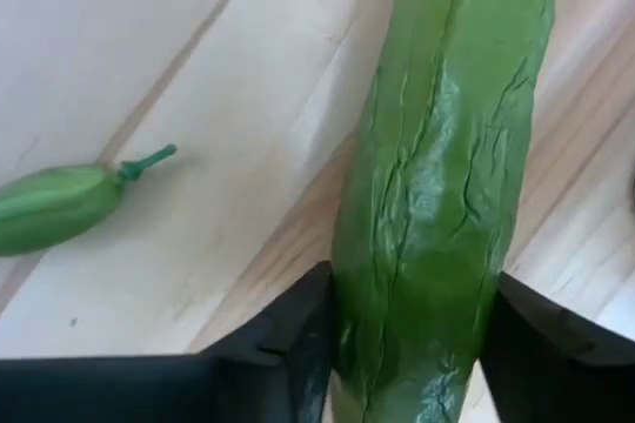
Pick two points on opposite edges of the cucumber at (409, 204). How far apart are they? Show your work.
True size ≈ 4.0 cm
Edges: (344, 192), (515, 224)
Apparent size = √((515 − 344)² + (224 − 192)²) = 174 px
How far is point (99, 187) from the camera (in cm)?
9.0
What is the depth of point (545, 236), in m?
0.145
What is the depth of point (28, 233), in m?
0.088
